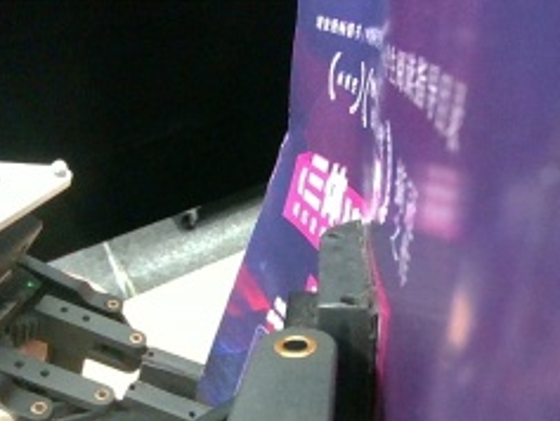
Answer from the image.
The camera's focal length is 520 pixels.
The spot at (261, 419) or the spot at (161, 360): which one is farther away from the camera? Of the pair the spot at (261, 419) and the spot at (161, 360), the one farther out is the spot at (161, 360).
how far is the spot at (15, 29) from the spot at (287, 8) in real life Measured point to point, the spot at (287, 8) and the spot at (15, 29) are 0.636 m apart.
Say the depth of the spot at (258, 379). The distance from the camera to the spot at (258, 379) is 0.073 m.
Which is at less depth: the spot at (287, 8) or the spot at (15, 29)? Between the spot at (287, 8) and the spot at (15, 29), the one more in the foreground is the spot at (15, 29).
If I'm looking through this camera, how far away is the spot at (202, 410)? From where the picture was taken, the spot at (202, 410) is about 0.225 m away.
